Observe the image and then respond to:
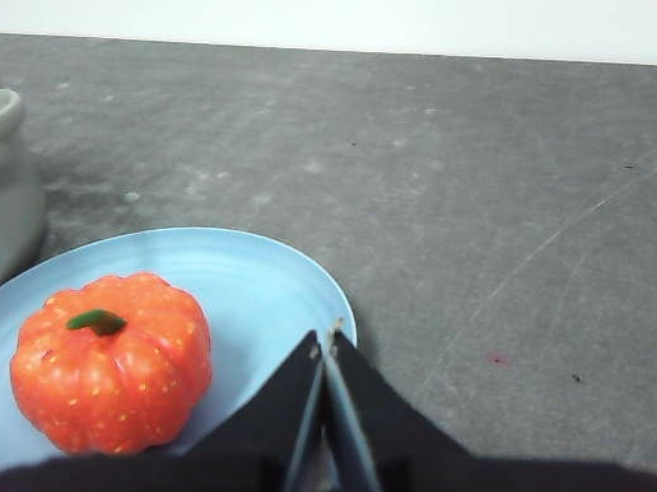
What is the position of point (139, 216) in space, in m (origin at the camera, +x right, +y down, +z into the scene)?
(-0.137, -0.021, 0.416)

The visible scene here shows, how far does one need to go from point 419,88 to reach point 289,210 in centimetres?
28.1

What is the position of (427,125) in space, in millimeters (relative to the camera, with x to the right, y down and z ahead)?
(93, -114, 538)

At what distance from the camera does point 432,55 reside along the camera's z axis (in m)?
0.72

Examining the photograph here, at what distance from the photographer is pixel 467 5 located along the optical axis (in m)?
0.69

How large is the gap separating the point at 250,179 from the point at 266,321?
0.573 ft

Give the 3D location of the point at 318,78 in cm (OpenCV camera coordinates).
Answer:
(-1.1, -19.4, 65.9)

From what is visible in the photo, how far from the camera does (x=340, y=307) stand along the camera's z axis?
0.29 metres

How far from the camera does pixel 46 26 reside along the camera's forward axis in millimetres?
852

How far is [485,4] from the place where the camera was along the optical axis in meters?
0.69

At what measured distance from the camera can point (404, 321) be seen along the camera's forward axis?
317mm

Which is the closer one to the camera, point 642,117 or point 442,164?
point 442,164

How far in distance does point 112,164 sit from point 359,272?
256 millimetres

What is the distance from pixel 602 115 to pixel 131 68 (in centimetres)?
53.8

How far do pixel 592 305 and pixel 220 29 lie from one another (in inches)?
25.35

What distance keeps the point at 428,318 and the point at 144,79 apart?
502mm

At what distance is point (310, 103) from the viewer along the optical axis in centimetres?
59.4

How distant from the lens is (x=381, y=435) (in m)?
0.08

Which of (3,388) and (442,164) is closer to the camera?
(3,388)

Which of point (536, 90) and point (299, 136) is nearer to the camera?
point (299, 136)

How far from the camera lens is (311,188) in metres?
0.44

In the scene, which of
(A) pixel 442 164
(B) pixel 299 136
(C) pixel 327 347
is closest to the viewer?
(C) pixel 327 347

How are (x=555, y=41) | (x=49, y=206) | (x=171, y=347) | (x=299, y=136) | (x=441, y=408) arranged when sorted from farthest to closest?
(x=555, y=41), (x=299, y=136), (x=49, y=206), (x=441, y=408), (x=171, y=347)
